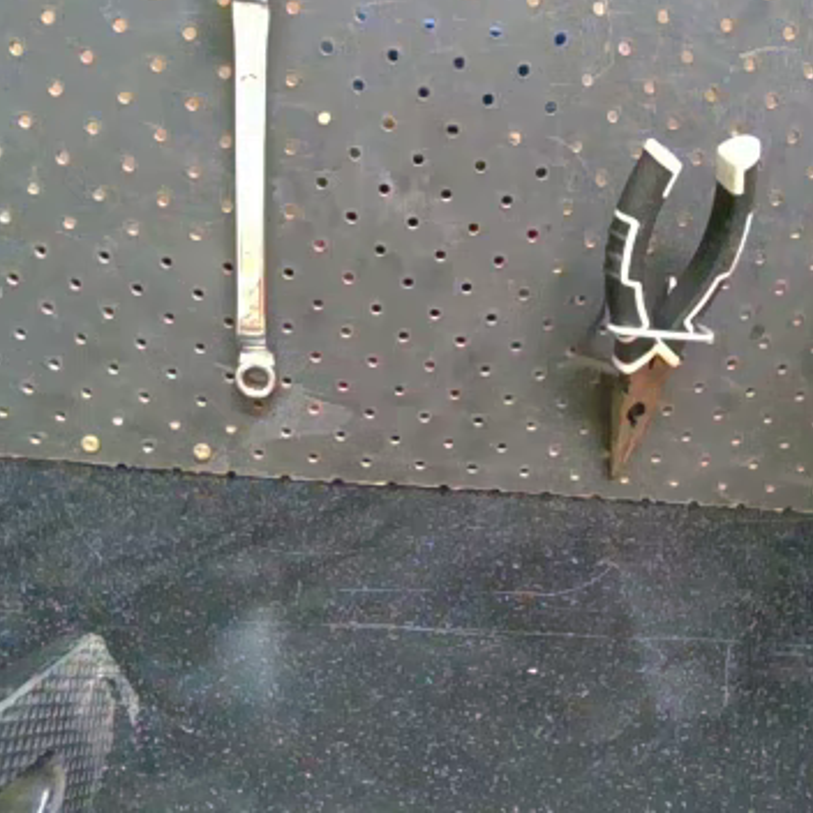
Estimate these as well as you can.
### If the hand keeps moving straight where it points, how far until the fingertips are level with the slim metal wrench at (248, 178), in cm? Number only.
23.5

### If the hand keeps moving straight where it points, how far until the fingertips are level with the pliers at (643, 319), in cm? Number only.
22.5

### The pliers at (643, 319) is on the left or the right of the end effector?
right

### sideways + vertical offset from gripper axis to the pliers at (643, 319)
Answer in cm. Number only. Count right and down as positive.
(6.3, 3.4)

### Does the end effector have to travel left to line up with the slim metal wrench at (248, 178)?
yes

